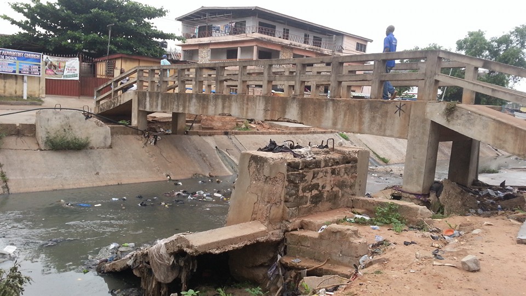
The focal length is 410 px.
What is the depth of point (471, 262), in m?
3.930
